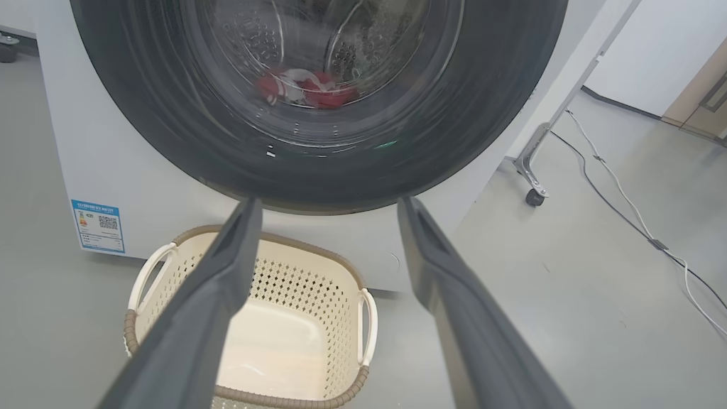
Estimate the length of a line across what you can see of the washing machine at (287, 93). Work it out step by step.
Real span ≈ 56.4 cm
Endpoints: (47, 93), (531, 93)
Span in pixels = 531 - 47 = 484 px
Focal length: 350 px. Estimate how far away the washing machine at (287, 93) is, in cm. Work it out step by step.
Distance from the camera = focal length · real span / span in pixels = 350 · 56.4 / 484 = 40.8 cm
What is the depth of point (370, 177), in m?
0.445
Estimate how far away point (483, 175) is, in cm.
48.7
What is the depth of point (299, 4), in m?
0.420
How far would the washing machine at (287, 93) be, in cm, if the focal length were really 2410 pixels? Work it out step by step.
Distance from the camera = focal length · real span / span in pixels = 2410 · 56.4 / 484 = 280.8 cm
